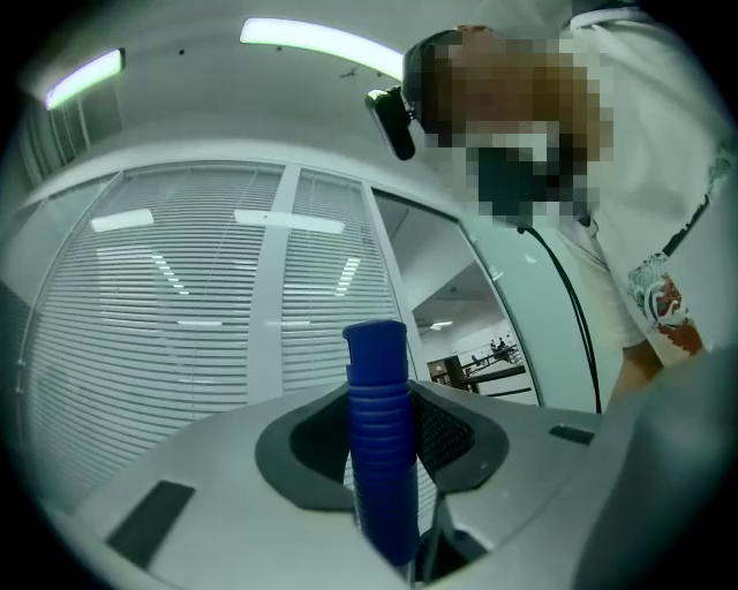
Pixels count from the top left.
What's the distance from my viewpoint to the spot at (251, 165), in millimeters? Somewhere near 726 millimeters.
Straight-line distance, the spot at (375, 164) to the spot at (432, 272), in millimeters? The distance is about 1668 millimeters.
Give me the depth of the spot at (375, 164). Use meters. Approximately 1.257 meters.
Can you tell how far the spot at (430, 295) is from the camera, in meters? About 2.575 meters from the camera.
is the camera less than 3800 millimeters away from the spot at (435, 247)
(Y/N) Y
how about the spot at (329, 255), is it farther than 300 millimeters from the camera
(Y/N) Y
